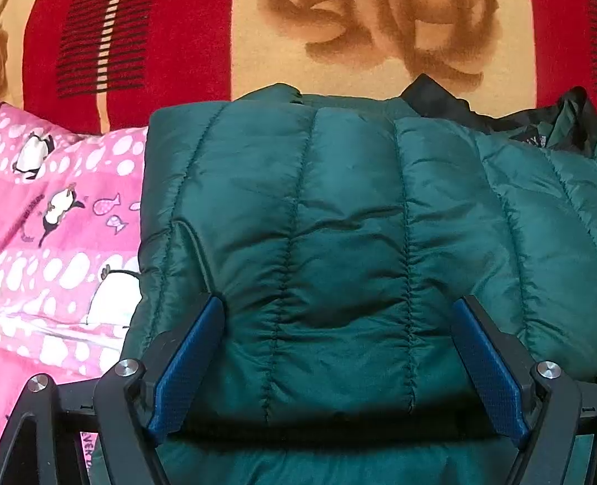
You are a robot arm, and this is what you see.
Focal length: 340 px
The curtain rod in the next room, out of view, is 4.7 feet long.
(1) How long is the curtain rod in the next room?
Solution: The curtain rod is 4.7 feet long.
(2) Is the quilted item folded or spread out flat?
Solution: Folded
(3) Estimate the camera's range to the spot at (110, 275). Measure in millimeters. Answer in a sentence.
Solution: The range from the camera to the spot at (110, 275) is 163mm.
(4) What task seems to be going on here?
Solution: Folding clothing
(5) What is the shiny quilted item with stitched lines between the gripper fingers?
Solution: A green puffer jacket
